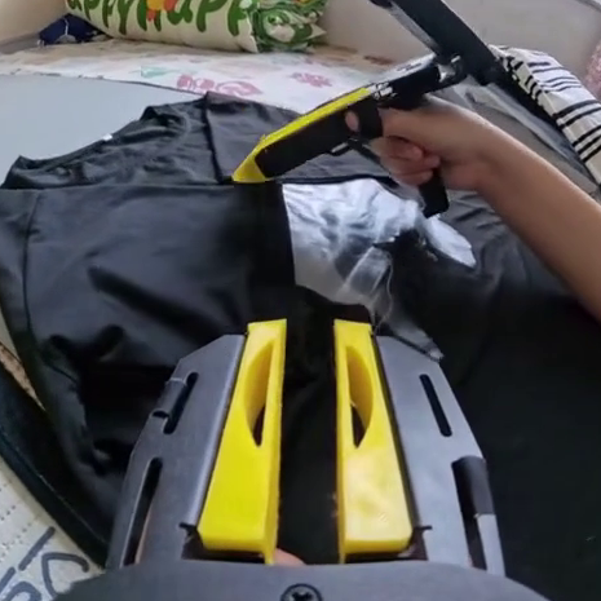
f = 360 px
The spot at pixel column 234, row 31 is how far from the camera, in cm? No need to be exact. 109 cm
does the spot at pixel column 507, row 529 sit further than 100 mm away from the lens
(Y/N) Y
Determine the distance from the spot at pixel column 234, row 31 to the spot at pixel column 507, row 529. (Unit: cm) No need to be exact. 148 cm
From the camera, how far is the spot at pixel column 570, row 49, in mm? 1046 mm
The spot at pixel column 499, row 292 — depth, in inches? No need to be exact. 13 in
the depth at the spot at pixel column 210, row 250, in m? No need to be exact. 0.30 m
